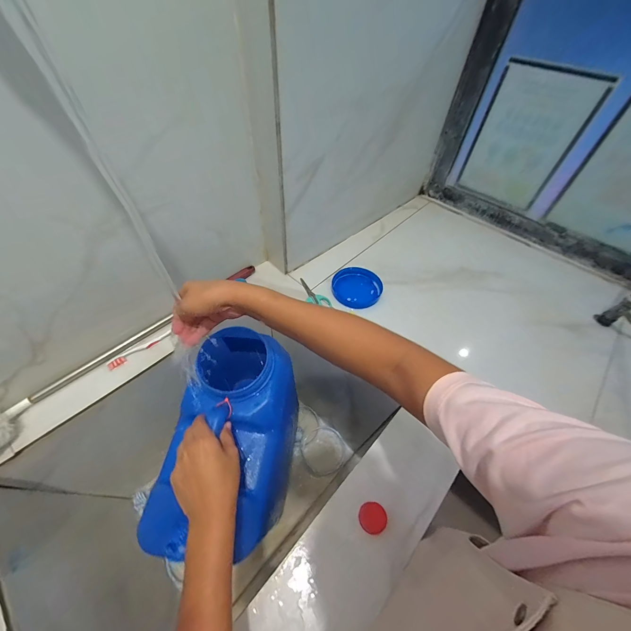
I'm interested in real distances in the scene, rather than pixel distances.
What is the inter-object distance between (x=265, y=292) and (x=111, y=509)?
0.692 m

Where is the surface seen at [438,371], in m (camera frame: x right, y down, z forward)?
(0.132, 0.060, 0.303)

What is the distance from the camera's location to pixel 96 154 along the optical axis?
397 millimetres

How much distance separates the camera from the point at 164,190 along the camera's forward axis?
19.12 inches

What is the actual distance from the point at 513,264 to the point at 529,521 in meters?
0.916

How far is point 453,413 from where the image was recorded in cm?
24.4

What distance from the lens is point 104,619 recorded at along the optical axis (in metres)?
0.467

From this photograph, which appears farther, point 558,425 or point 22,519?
point 22,519

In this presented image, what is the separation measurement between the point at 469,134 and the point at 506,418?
33.83 inches

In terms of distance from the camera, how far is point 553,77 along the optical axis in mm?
634

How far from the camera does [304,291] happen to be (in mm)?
694

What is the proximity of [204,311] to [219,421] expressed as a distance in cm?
17.4

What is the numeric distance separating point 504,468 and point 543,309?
720mm

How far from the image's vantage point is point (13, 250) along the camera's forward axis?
398 millimetres

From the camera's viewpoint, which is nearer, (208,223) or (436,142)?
(208,223)

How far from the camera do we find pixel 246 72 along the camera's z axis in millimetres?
457

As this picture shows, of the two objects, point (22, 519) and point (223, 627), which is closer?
point (223, 627)

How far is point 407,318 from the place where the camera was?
0.795 metres

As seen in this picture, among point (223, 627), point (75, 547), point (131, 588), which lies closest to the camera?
point (223, 627)

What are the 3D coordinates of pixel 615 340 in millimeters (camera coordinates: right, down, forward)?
(745, 63, 701)

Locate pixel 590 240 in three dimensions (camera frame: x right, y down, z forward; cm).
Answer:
(78.7, -21.5, 80.9)

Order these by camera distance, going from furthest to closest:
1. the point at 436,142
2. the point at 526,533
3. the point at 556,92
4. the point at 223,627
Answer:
1. the point at 436,142
2. the point at 556,92
3. the point at 223,627
4. the point at 526,533

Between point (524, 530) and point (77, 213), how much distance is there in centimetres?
62.8
